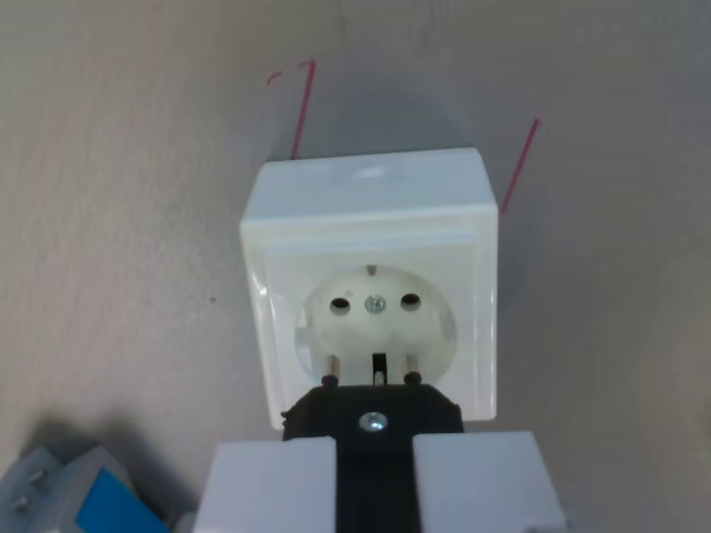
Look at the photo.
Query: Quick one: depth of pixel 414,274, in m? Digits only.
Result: 0.156
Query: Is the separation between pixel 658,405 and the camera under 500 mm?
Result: Yes
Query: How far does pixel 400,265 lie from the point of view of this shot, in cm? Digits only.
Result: 15.3
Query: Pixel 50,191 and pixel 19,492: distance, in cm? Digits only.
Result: 10.1
